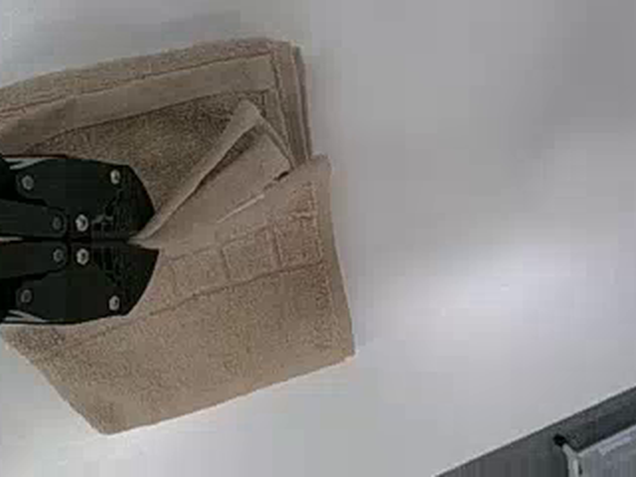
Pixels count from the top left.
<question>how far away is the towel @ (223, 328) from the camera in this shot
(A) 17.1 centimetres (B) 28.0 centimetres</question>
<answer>B</answer>
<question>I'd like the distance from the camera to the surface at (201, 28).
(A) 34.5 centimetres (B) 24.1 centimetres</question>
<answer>B</answer>
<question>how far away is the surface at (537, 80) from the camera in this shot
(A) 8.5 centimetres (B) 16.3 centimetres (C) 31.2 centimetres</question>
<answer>C</answer>
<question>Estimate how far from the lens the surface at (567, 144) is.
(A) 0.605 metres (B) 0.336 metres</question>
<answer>B</answer>
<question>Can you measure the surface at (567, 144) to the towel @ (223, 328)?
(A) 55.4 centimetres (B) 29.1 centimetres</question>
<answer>B</answer>
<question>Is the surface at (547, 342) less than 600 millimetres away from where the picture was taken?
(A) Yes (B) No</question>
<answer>A</answer>
